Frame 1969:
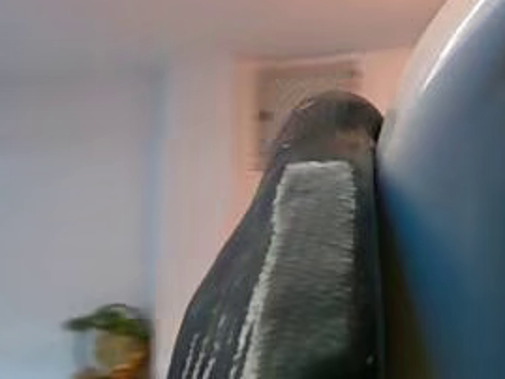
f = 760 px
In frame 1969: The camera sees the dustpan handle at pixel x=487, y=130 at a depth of 7.1 cm.
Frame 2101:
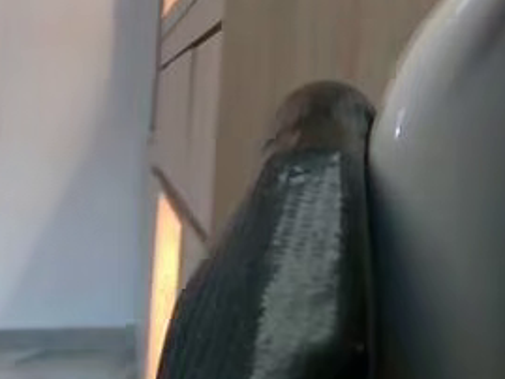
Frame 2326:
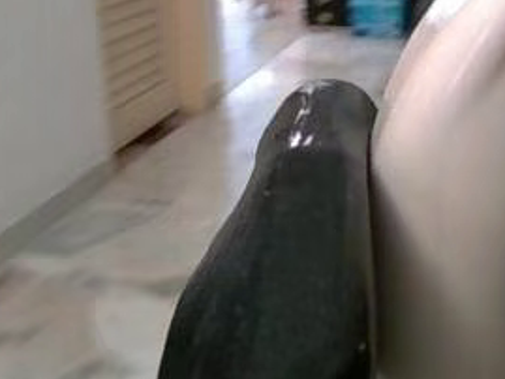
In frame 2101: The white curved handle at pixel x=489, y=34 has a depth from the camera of 7.0 cm.
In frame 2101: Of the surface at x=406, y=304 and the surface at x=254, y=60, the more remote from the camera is the surface at x=254, y=60.
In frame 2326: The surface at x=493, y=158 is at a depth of 6.9 cm.
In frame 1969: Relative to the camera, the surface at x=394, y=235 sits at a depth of 7.3 cm.
